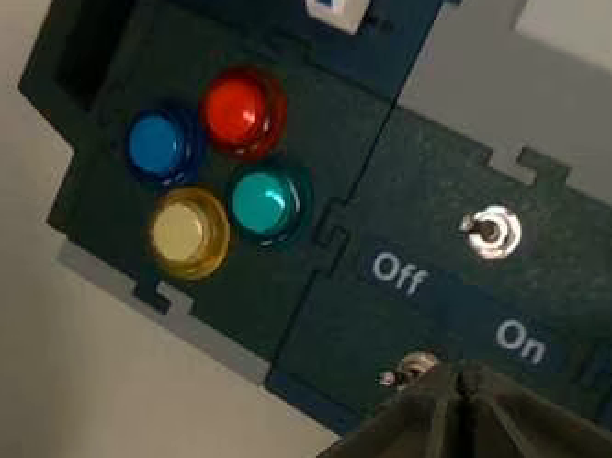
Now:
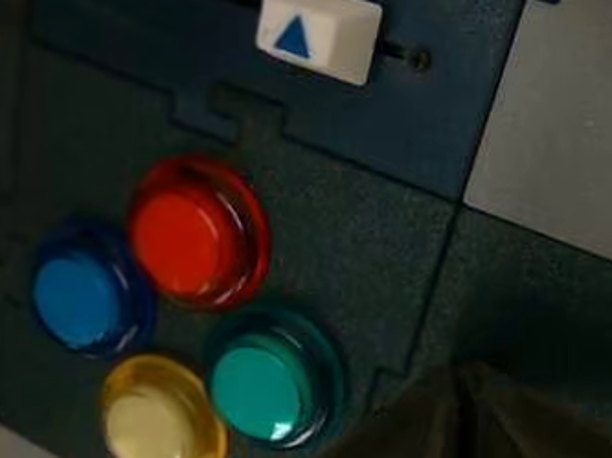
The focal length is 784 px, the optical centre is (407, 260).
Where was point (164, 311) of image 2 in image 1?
[208, 159]
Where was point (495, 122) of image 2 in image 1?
[419, 61]
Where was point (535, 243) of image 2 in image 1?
[431, 127]
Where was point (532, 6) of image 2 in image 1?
[446, 4]
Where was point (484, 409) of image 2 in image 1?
on the gripper
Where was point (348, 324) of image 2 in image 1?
[320, 171]
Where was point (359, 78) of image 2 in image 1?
[353, 29]
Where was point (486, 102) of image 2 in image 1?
[416, 51]
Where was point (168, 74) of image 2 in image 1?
[245, 22]
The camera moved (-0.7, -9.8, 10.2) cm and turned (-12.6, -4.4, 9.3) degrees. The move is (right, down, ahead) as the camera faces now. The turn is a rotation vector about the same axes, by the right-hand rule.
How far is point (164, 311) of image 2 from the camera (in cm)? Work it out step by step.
In image 1: (208, 159)
Lens distortion: small
With the camera's turn undone = (208, 159) rotated by (12.6, 4.4, -9.3) degrees = (234, 10)
Shift in y = 10 − 311 = -301 px
Pixels from centre = 10 − 260 = -250 px
Depth = (focal length × move down − pixels from centre × move ahead) / shift = (784 × (-9.8) − (-250) × 10.2) / (-301) = (-7683.2 − (-2550)) / (-301) = -5133.2 / (-301) = 17.1 cm
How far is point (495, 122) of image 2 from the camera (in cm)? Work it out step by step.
In image 1: (419, 61)
Lens distortion: small
With the camera's turn undone = (419, 61) rotated by (12.6, 4.4, -9.3) degrees = (433, -141)
Shift in y = -141 − 122 = -263 px
Pixels from centre = -141 − 260 = -401 px
Depth = (focal length × move down − pixels from centre × move ahead) / shift = (784 × (-9.8) − (-401) × 10.2) / (-263) = (-7683.2 − (-4090.2)) / (-263) = -3593 / (-263) = 13.7 cm
